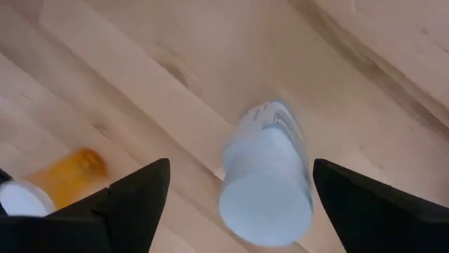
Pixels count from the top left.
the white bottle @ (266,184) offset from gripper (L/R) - 0.6 cm right
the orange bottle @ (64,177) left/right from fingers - 14.4 cm left
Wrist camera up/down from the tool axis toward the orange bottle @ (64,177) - down
